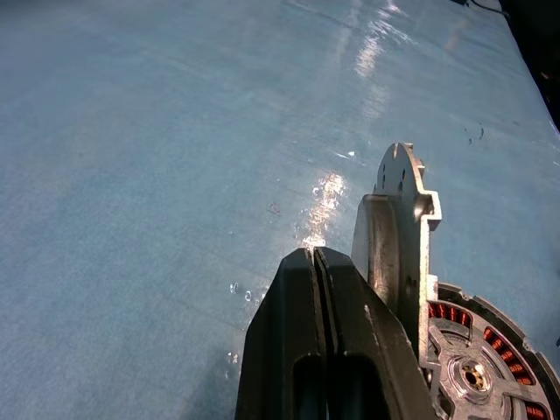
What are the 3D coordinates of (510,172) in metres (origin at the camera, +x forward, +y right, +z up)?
(0.323, 0.219, 0.038)

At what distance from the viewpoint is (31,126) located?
217 millimetres

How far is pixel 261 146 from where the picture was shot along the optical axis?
0.261m

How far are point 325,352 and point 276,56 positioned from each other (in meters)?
0.345

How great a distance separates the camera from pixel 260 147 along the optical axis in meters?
0.260

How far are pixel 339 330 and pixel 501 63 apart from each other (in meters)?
0.605

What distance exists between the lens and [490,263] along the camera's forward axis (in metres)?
0.244

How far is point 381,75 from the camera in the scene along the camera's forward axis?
383mm

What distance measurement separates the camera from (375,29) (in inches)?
17.98

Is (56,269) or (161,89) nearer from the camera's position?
(56,269)

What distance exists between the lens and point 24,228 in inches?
6.82

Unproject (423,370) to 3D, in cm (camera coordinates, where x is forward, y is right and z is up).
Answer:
(7.5, 3.2, -3.5)

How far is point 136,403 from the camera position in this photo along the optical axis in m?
0.139

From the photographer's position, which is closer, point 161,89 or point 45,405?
point 45,405

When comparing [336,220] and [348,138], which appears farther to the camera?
[348,138]

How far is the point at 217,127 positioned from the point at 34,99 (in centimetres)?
12.4

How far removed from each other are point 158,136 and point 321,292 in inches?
7.95

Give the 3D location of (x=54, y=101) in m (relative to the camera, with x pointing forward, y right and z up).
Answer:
(0.235, -0.156, 0.077)

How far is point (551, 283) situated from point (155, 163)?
0.293m

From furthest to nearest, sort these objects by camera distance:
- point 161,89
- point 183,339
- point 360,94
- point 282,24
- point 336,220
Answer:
point 282,24
point 360,94
point 161,89
point 336,220
point 183,339

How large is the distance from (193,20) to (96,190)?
25.1 cm

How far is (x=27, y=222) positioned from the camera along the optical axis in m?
0.176

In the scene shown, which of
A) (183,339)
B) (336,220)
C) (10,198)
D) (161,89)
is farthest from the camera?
(161,89)
